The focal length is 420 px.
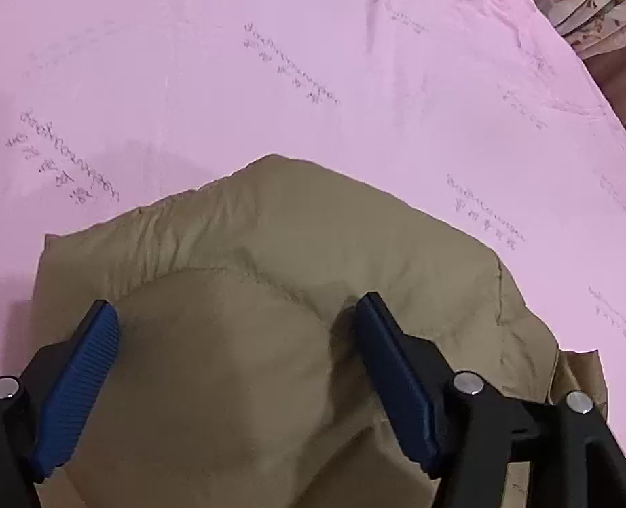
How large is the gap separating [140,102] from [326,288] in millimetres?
228

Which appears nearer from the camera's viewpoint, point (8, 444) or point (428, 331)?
point (8, 444)

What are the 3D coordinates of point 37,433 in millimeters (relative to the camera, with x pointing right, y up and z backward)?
(-48, -36, -60)

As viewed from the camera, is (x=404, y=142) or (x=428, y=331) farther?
(x=404, y=142)

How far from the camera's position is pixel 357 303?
0.127 metres

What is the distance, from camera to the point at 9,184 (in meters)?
0.206

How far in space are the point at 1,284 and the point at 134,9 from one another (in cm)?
27.2

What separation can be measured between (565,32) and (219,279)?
94.5cm

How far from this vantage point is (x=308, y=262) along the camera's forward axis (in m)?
0.126

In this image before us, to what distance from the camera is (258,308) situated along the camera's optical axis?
0.117 m

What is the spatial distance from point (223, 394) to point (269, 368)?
0.047 feet

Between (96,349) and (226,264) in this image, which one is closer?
(96,349)

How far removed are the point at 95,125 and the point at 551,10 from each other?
0.891 m

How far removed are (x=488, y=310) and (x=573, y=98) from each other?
670mm

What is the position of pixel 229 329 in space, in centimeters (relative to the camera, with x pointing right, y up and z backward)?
(-2.2, -2.1, -11.3)

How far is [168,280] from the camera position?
4.72 inches

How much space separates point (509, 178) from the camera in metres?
0.398

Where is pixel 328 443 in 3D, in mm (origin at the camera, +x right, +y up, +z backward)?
(6, -54, -111)

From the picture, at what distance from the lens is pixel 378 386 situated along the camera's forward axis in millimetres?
101

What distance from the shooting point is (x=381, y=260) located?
0.135m

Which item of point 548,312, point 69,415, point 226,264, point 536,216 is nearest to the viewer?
point 69,415

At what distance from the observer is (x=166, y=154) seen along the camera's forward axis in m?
0.261

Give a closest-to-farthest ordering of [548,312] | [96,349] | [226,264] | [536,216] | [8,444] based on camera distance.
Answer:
[8,444] < [96,349] < [226,264] < [548,312] < [536,216]
